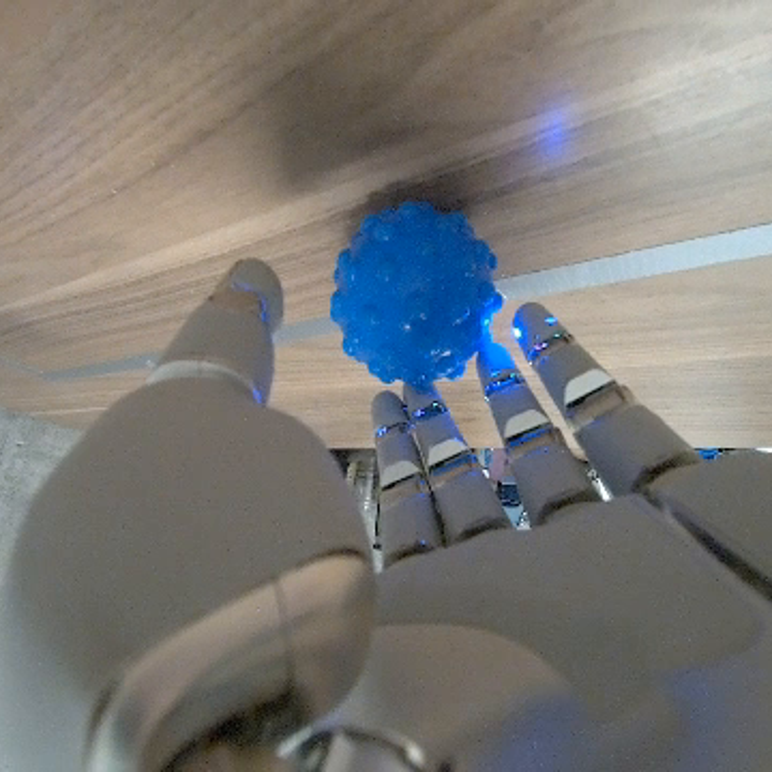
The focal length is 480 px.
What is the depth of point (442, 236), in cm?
16.7
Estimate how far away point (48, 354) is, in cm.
44.2
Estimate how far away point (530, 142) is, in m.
0.158
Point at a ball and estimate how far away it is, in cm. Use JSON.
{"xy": [414, 290], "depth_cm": 16.5}
